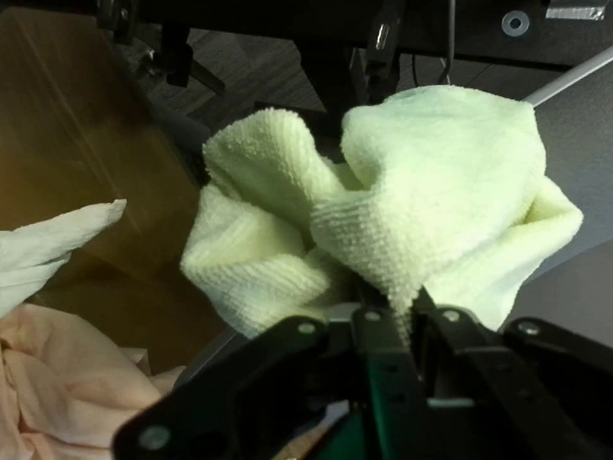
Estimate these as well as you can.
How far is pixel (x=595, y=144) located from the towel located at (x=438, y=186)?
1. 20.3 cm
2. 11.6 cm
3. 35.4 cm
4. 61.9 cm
1
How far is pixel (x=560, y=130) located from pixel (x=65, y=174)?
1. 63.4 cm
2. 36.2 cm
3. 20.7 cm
1
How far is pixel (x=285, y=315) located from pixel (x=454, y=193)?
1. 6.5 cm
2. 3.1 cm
1
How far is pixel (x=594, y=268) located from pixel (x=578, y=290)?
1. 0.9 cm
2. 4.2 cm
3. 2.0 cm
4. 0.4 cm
2
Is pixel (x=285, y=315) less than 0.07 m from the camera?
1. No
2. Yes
1
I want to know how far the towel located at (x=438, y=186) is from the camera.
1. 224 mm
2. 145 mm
2
